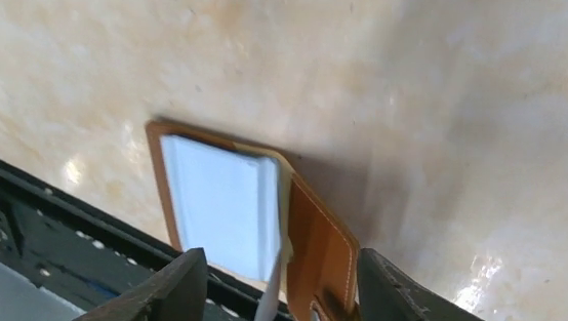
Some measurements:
the point at (360,276) depth value: 13.8 centimeters
estimated depth of the point at (19,101): 30.7 centimeters
the point at (347,291) distance to camera: 19.3 centimeters
direct distance the point at (43,19)–the point at (5,18): 3.3 centimeters
the point at (221,42) range from camera: 21.2 centimeters
the point at (473,214) camera distance: 19.8 centimeters
the point at (5,18) z-depth: 27.1 centimeters
distance from the point at (19,101) to the point at (360,276): 27.6 centimeters
